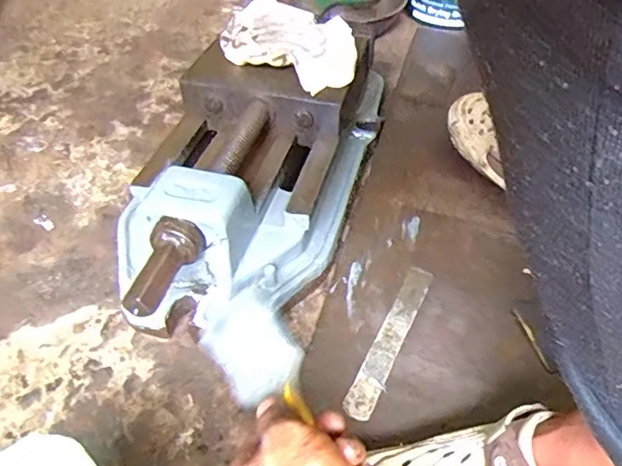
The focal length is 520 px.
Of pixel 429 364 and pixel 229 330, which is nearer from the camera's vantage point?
pixel 229 330

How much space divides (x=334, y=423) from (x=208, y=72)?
1.408ft

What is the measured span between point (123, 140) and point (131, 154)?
31mm

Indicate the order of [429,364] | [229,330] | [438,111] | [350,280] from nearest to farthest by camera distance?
[229,330]
[429,364]
[350,280]
[438,111]

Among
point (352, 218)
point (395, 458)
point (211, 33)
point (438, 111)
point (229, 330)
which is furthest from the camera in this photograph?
point (211, 33)

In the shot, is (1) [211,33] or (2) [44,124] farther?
(1) [211,33]

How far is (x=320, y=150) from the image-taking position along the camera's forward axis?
1.796 ft

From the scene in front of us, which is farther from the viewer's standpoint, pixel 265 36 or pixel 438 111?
pixel 438 111

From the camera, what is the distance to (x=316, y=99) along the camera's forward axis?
53.8 centimetres

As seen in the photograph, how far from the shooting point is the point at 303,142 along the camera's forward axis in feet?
1.907

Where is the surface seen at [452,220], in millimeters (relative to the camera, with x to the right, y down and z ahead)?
(158, -14, 574)

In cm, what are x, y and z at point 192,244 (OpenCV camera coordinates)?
(-9.2, 0.9, 42.0)

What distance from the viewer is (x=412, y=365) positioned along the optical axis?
445 millimetres

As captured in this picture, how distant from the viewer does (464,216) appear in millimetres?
579

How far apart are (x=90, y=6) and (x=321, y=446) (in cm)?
105.2

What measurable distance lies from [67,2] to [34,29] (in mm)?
106

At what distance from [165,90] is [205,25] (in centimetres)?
22.5

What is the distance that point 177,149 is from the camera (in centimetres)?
55.7

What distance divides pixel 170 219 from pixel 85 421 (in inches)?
6.98

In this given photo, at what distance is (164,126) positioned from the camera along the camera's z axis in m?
0.733

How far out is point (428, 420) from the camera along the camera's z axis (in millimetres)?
414

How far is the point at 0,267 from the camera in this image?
0.563m

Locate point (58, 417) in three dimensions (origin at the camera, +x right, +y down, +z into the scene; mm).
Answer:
(-203, 149, 442)
